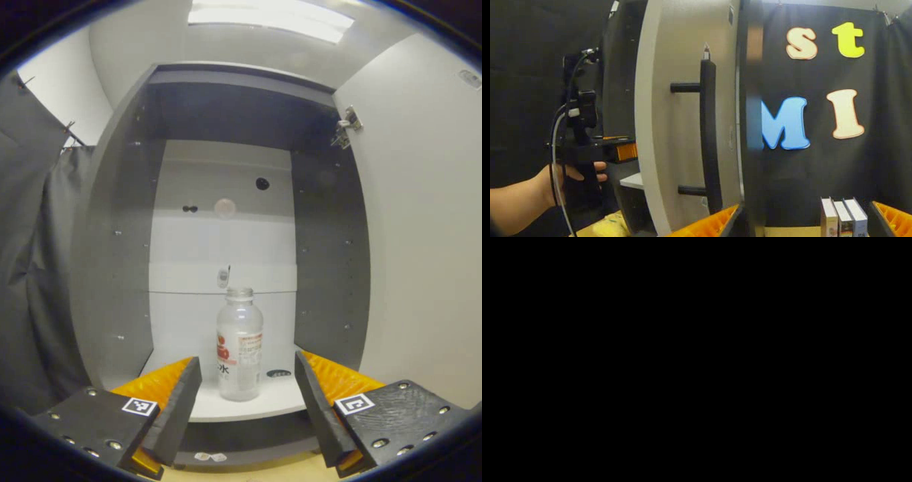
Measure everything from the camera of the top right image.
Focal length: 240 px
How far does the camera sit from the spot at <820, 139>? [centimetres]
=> around 103.8 cm
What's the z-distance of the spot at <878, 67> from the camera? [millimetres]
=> around 992 mm
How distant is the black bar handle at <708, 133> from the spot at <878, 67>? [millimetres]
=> around 1282 mm
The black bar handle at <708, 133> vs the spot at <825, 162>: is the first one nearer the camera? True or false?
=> true
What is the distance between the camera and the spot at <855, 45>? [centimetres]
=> around 107.1 cm
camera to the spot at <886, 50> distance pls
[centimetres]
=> around 97.2 cm
